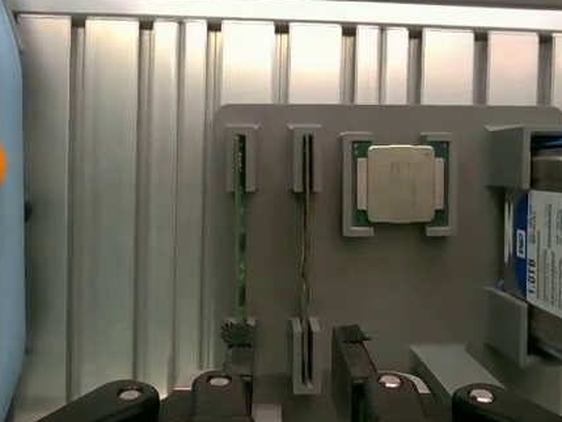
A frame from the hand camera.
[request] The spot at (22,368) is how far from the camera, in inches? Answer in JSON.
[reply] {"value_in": 12.0}
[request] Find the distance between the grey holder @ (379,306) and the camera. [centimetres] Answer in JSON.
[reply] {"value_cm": 30.6}
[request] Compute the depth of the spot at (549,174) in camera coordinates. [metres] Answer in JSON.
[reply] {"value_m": 0.253}
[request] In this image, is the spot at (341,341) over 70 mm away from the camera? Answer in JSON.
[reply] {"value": true}
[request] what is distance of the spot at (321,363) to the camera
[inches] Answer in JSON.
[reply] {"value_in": 12.0}
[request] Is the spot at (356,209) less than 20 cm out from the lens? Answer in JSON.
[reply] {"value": false}
